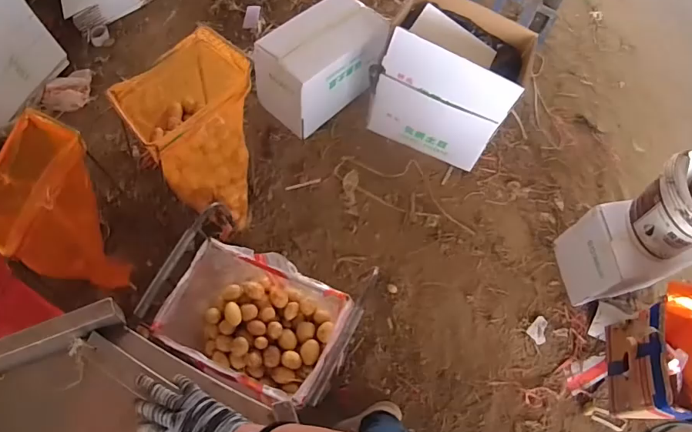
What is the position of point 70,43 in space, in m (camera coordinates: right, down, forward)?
(-1.213, -0.706, 1.685)

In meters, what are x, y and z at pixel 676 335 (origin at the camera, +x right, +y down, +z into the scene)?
(0.811, 0.314, 0.943)

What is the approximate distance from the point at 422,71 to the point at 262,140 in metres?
0.608

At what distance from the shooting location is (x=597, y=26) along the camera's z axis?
2.000 metres

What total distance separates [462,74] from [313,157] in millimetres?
581

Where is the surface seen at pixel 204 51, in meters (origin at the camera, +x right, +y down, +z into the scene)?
(-0.354, -0.391, 1.066)

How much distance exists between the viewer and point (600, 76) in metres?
1.895

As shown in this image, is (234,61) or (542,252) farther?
(542,252)

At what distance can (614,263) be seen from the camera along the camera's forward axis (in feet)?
3.871

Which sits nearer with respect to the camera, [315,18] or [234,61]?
[234,61]

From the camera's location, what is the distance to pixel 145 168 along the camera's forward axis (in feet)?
4.911

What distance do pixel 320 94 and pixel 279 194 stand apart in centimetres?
34.2

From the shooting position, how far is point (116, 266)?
49.43 inches

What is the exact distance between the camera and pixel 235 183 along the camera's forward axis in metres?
1.313

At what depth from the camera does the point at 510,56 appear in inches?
51.63

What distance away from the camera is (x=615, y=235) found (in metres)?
1.201

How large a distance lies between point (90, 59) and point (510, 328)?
189.3 centimetres

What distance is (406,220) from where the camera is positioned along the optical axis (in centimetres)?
149.2

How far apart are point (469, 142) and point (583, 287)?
58.3 cm

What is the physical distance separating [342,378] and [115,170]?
3.362 feet
